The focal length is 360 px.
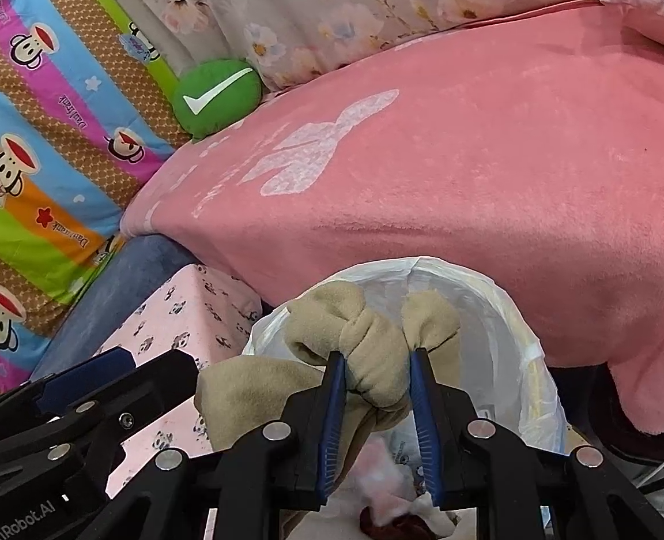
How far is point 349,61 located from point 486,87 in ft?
2.30

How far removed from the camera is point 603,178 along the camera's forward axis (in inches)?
7.90

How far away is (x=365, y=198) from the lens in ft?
1.10

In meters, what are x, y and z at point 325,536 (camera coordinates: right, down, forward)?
(-0.012, 0.214, 0.231)

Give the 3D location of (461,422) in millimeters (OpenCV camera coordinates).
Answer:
(31, 37, 78)

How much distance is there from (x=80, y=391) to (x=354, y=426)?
12.6cm

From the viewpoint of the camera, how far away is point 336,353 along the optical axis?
4.33 inches

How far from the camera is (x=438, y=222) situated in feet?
0.91

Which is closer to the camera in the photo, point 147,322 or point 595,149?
point 595,149

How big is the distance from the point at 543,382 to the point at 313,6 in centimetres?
103.6

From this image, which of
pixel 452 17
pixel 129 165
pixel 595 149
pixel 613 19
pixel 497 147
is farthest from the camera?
pixel 129 165

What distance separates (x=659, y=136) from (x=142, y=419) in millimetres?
382

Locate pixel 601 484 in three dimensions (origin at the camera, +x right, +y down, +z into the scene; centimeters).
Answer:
(5.4, 4.5, 4.8)

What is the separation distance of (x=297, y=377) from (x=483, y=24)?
0.87 metres

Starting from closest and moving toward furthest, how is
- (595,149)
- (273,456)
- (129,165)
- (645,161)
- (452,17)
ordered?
1. (273,456)
2. (645,161)
3. (595,149)
4. (452,17)
5. (129,165)

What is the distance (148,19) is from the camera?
3.141ft

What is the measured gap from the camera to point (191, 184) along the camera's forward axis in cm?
79.1

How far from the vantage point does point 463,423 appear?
0.254 ft

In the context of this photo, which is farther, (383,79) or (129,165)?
(129,165)

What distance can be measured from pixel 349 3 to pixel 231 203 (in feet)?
2.18

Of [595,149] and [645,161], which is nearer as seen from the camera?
[645,161]

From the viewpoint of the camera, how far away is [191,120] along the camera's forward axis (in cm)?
117.7

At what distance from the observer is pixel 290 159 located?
0.52m
